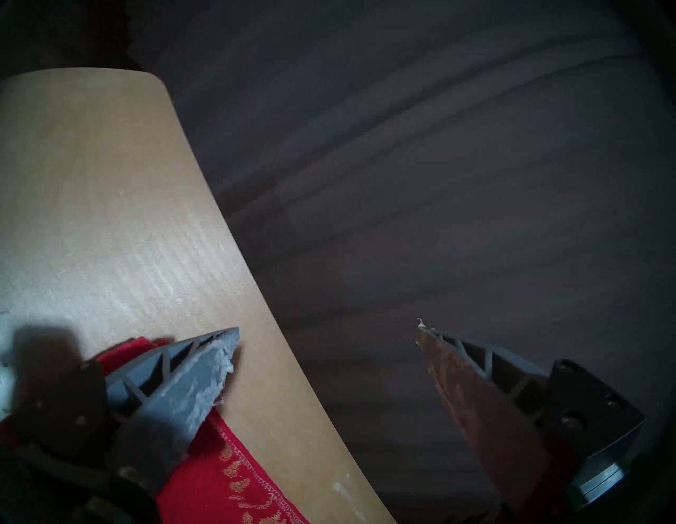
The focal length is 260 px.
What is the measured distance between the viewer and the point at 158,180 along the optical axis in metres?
0.201

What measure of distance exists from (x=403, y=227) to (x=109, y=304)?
2.228 feet

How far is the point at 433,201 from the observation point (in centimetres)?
66.4

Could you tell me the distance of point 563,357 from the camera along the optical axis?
630 millimetres

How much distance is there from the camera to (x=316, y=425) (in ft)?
0.886

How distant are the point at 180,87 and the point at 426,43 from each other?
885 mm

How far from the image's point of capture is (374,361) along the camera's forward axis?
91.8 cm

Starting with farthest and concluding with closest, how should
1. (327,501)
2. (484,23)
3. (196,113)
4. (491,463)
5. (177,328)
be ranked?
(196,113) > (484,23) > (327,501) > (177,328) > (491,463)

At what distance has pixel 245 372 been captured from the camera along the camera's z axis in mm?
221

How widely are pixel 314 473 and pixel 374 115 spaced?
2.399 feet

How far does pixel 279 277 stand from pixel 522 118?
876 mm

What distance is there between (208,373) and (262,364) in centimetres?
16.5

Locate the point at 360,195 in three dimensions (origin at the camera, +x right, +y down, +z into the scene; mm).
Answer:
(78, -188, 732)

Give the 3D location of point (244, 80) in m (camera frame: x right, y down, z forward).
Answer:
(-0.284, -0.574, 0.751)

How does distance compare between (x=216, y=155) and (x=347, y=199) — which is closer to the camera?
(x=347, y=199)

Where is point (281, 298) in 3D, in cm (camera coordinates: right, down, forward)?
(-20.2, 14.8, 99.6)

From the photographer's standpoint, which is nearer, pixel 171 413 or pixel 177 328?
pixel 171 413

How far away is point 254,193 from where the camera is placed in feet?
2.873

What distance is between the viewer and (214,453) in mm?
142

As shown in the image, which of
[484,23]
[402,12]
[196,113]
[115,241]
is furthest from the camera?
[196,113]

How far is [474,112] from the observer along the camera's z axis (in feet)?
1.816

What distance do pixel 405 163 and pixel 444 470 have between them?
3.943 ft

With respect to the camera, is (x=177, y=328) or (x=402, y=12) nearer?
(x=177, y=328)
